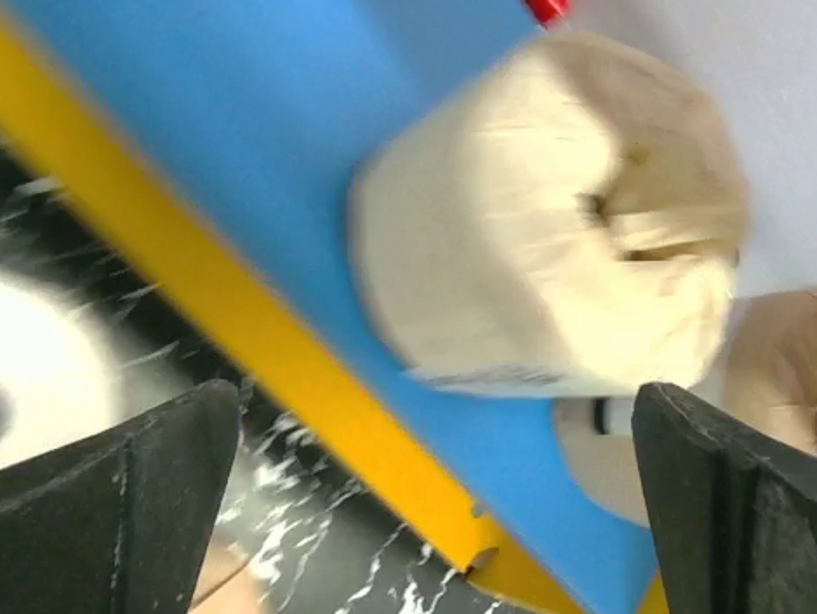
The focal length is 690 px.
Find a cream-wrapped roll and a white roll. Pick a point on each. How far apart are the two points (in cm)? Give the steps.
Cream-wrapped roll: pixel (812, 371), depth ~ 24.9 cm
White roll: pixel (546, 232), depth ~ 19.5 cm
Gap in the image plane ~ 11.2 cm
Depth gap = 24.9 - 19.5 = 5.4 cm
Distance = sqrt(gap in the image plane**2 + depth gap**2) = sqrt(11.2**2 + 5.4**2) = 12.4 cm
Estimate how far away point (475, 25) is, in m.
0.329
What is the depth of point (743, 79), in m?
0.521
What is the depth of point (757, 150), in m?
0.554
